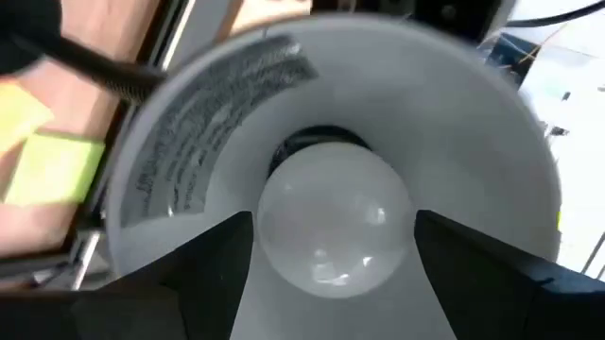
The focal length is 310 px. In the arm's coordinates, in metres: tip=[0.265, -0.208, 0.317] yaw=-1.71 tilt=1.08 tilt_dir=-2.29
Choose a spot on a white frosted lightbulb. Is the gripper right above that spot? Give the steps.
White frosted lightbulb: at (330, 212)
Where the gripper would land: (337, 222)
Error right in the image ≈ -0.001 m
Error up in the image ≈ 0.004 m
Image right, in the arm's axes = (cos(yaw), sin(yaw)) = (cos(-1.71), sin(-1.71)) = (-0.139, -0.990)
Image up, in the arm's axes = (-sin(yaw), cos(yaw)) = (0.990, -0.139)
Move = error right · image right + error up · image up = -0.001 · (-0.139, -0.990) + 0.004 · (0.990, -0.139) = (0.004, 0.000) m
Goal = tip + move = (0.265, -0.208) + (0.004, 0.000) = (0.269, -0.208) m
Length of the move = √(0.004² + 0.000²) = 0.004 m
Lined up (within 0.02 m)? 0.004 < 0.02, so yes
